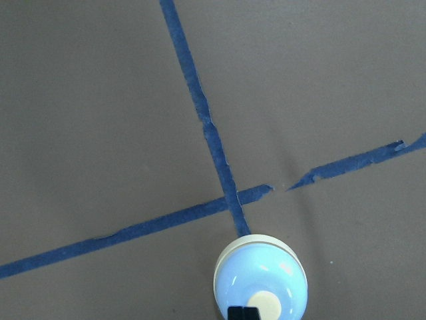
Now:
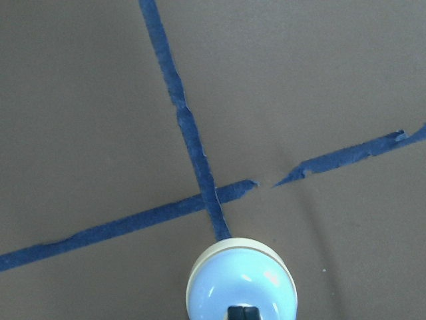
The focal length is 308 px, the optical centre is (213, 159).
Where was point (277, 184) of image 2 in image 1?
[291, 188]
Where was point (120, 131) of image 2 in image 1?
[155, 143]
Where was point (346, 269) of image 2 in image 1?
[351, 261]
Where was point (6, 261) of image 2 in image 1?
[63, 252]
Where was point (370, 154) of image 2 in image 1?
[372, 162]
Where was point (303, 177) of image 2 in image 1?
[313, 182]
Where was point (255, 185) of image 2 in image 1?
[271, 189]
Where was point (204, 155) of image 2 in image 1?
[227, 163]
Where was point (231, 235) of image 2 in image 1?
[250, 232]
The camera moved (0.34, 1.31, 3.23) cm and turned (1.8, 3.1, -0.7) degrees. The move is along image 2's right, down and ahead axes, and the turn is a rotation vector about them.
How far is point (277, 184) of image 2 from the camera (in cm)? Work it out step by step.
In image 1: (291, 188)
Lens distortion: small
Corrected for the turn = (291, 188) rotated by (-1.8, -3.1, 0.7) degrees = (273, 198)
Disparity in y = 198 − 184 = 14 px
Pixels from centre = 198 − 159 = 39 px
Depth = (focal length × move down − pixels from centre × move ahead) ÷ disparity = (308 × 1.31 − 39 × 3.23) ÷ 14 = (403.48 − 125.97) ÷ 14 = 277.51 ÷ 14 = 19.8 cm
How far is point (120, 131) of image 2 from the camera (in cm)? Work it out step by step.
In image 1: (155, 143)
Lens distortion: small
Corrected for the turn = (155, 143) rotated by (-1.8, -3.1, 0.7) degrees = (138, 152)
Disparity in y = 152 − 131 = 21 px
Pixels from centre = 152 − 159 = -7 px
Depth = (focal length × move down − pixels from centre × move ahead) ÷ disparity = (308 × 1.31 − (-7) × 3.23) ÷ 21 = (403.48 − (-22.61)) ÷ 21 = 426.09 ÷ 21 = 20.3 cm
